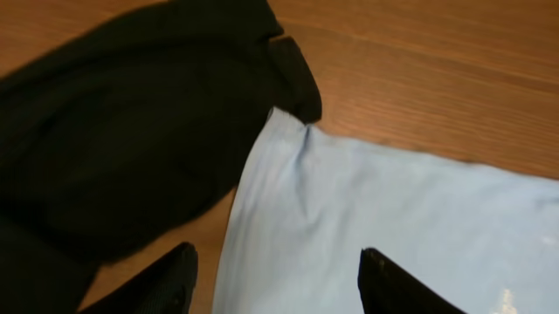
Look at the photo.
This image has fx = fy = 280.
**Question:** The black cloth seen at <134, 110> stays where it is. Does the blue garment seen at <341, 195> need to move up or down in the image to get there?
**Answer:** up

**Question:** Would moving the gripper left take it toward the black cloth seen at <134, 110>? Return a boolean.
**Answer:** true

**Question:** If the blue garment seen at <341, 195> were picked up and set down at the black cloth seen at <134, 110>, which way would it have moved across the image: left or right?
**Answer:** left

